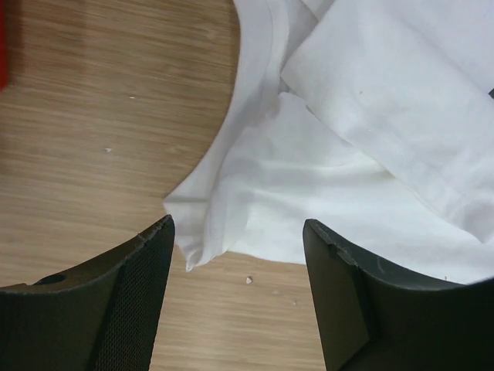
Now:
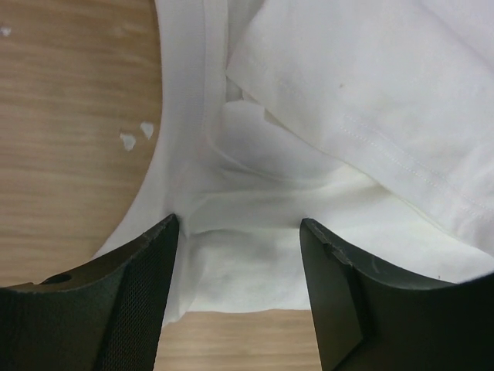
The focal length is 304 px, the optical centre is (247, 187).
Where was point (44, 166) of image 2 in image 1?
[120, 225]
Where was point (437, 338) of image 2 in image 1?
on the gripper
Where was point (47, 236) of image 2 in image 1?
hidden
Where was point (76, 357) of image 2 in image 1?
on the gripper
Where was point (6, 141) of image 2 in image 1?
[100, 209]
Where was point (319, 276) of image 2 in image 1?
on the gripper
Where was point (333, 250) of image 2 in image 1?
on the gripper
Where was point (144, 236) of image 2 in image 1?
on the gripper
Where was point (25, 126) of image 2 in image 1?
[112, 201]
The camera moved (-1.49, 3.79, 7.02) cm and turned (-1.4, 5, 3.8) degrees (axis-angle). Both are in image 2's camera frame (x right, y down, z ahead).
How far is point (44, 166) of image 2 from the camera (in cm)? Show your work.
Match in image 1: (120, 225)
Lens distortion: small
With the camera's turn undone = (120, 225) rotated by (1.4, -5, -3.8) degrees = (91, 228)
Shift in y = 228 - 166 = 62 px
Pixels from centre = 228 - 187 = 41 px
Depth = (focal length × move down - pixels from centre × move ahead) / shift = (304 × 3.79 - 41 × 7.02) / 62 = (1152.16 - 287.82) / 62 = 864.34 / 62 = 13.9 cm
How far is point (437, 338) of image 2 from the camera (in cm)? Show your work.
Match in image 1: it moves with the camera, so can't triangulate
Estimated depth ≈ 5.2 cm
